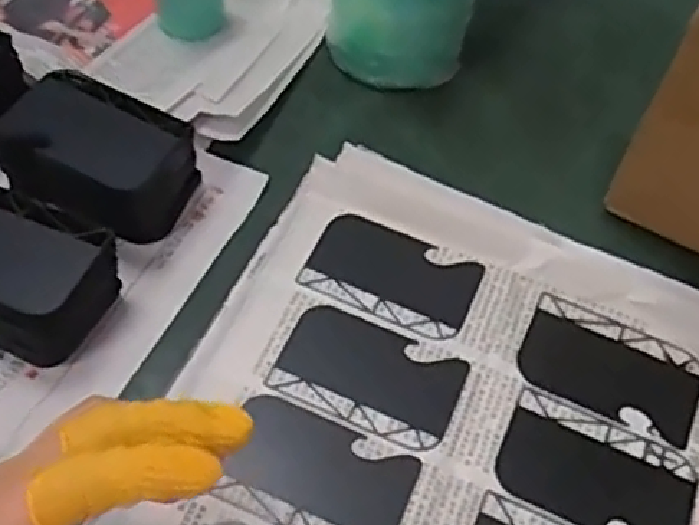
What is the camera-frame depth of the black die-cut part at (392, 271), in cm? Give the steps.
Edge pixels: (317, 243), (474, 295)
Actual size across the view ≈ 8.6 cm
Size in the image = √((474 − 317)² + (295 − 243)²) = 165 px
Focal length ≈ 830 px
Distance from the camera = focal length × actual size ÷ size in the image = 830 × 8.6 ÷ 165 = 43.3 cm
